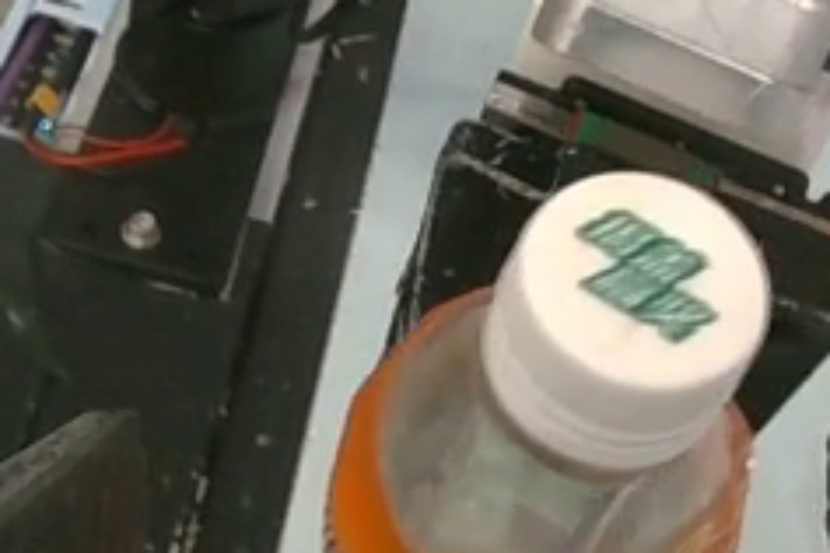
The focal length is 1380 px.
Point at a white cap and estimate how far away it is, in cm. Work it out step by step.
Location: (628, 320)
Opposite edges: (560, 451), (693, 185)
Apparent size = √((693 − 560)² + (451 − 185)²) = 297 px
Real size ≈ 3.6 cm
Distance from the camera = focal length × real size / apparent size = 1380 × 3.6 / 297 = 16.7 cm
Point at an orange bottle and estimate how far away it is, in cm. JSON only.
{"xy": [541, 460], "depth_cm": 16.5}
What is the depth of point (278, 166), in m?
0.571
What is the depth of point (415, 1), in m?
0.655
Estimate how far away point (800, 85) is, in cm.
20.9
